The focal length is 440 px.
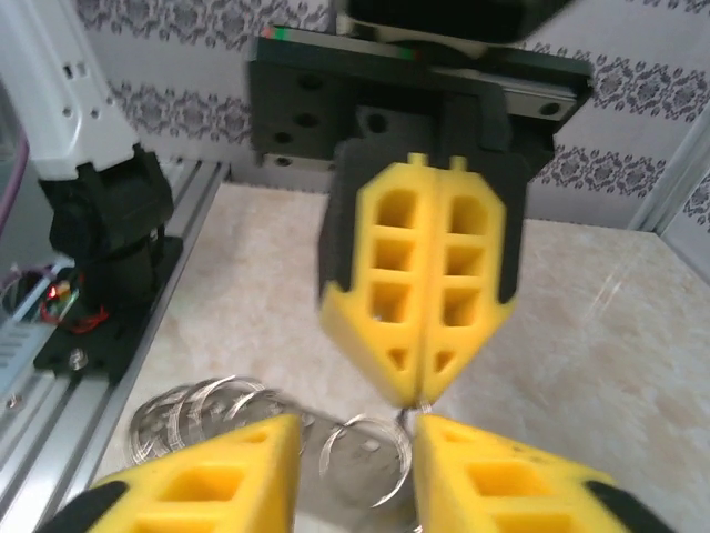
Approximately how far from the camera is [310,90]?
116mm

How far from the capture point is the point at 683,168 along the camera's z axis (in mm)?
698

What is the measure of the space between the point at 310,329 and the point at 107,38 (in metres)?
0.48

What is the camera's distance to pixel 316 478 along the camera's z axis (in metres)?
0.32

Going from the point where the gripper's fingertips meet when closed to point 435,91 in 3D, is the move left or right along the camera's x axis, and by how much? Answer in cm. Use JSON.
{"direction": "right", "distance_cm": 2.1}

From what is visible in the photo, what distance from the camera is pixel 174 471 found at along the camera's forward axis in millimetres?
68

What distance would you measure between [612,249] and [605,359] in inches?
10.28

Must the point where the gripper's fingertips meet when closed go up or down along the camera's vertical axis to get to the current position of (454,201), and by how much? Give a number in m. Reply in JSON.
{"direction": "up", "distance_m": 0.054}

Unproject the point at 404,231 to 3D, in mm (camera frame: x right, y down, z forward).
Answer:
(12, -10, 110)

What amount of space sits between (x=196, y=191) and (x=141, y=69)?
181mm

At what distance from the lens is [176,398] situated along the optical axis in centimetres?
35.4

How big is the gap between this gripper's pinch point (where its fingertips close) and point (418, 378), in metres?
0.03

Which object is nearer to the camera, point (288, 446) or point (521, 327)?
point (288, 446)

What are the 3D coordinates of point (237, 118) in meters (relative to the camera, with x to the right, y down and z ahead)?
(-0.172, -0.224, 0.639)

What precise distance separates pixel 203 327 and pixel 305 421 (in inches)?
5.51

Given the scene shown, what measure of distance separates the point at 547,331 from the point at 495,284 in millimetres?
417

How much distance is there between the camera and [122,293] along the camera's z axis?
395 millimetres

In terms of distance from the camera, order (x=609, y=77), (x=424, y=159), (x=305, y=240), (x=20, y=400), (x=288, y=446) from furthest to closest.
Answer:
1. (x=609, y=77)
2. (x=305, y=240)
3. (x=20, y=400)
4. (x=424, y=159)
5. (x=288, y=446)

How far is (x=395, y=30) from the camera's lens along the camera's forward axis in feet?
0.38

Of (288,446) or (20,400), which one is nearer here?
(288,446)

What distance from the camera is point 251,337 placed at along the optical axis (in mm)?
416

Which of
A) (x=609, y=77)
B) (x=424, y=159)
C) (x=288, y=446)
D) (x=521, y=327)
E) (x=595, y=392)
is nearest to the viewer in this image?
(x=288, y=446)

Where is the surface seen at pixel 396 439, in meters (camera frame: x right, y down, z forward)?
(0.034, 0.137, 0.355)

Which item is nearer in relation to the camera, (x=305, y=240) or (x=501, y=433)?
(x=501, y=433)

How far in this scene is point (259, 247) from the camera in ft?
1.73

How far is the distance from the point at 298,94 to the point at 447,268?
0.202 feet

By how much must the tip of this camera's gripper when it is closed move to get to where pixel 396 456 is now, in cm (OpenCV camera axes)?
(3.2, 11.1, 25.0)
